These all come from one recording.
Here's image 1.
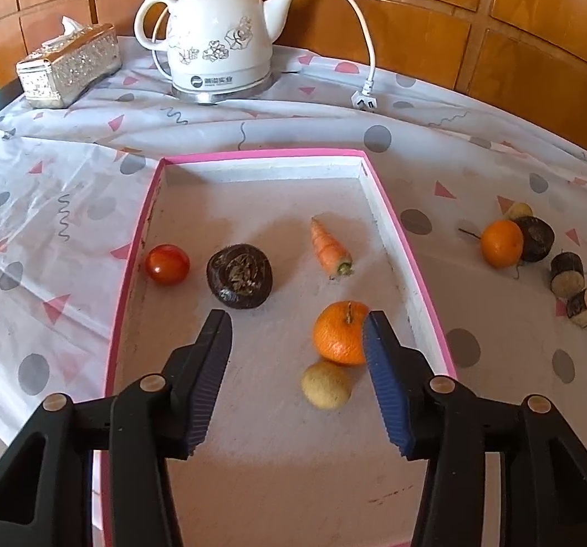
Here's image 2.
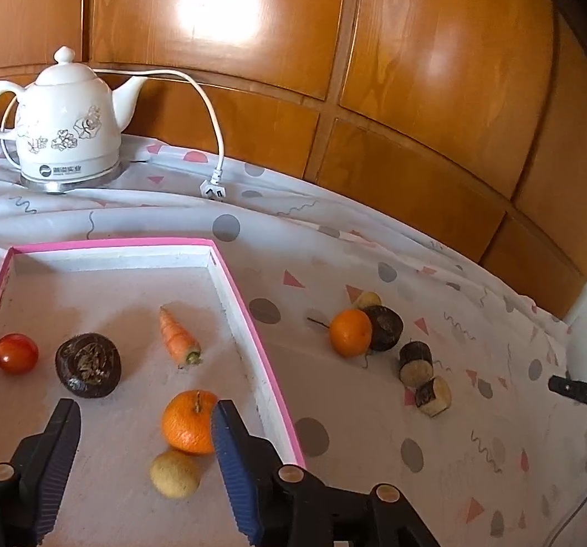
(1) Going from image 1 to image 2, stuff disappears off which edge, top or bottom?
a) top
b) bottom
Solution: b
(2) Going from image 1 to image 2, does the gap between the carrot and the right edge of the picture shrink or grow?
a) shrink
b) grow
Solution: b
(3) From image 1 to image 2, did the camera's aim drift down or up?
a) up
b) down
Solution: a
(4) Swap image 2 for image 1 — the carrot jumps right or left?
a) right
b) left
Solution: a
